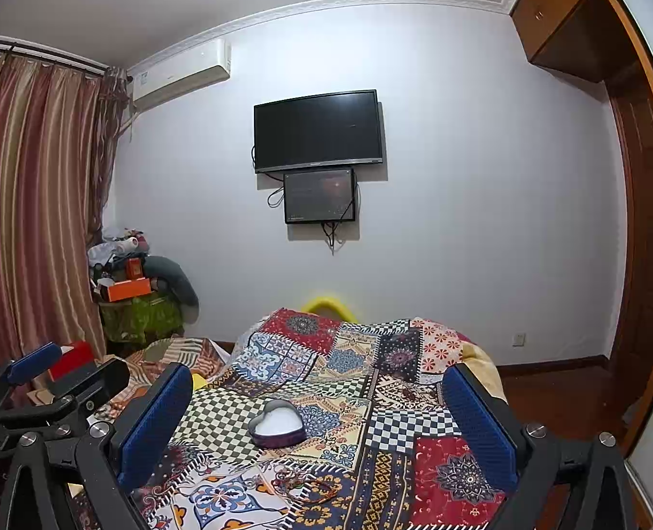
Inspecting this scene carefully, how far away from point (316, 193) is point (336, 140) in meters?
0.324

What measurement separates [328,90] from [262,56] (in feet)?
1.831

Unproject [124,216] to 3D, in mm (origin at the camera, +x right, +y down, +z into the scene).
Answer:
(-1615, -419, 1974)

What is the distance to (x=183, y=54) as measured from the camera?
61.58 inches

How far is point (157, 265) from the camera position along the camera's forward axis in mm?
1643

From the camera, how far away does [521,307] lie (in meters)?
1.524

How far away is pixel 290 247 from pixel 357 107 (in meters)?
0.908

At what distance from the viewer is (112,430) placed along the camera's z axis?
2.34 inches

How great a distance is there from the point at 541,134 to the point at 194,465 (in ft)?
7.035

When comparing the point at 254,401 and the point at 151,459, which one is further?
the point at 254,401

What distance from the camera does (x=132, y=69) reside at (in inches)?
68.74

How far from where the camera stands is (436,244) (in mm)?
1583

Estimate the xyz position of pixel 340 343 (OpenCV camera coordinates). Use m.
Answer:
(0.048, 0.256, 0.955)

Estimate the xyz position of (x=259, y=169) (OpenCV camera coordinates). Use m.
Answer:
(-0.384, -0.563, 1.651)

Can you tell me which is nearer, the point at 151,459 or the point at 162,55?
the point at 151,459

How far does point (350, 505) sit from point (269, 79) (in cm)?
204.8

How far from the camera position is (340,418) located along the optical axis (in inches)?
19.98

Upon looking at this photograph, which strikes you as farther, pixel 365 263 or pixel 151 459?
pixel 365 263

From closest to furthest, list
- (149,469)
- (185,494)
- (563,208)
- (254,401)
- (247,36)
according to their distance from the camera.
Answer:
(149,469) → (185,494) → (254,401) → (563,208) → (247,36)

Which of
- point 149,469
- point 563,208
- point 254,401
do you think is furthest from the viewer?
point 563,208

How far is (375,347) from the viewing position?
3.082 feet

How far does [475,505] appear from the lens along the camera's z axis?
0.870 feet

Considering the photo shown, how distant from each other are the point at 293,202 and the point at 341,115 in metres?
0.572
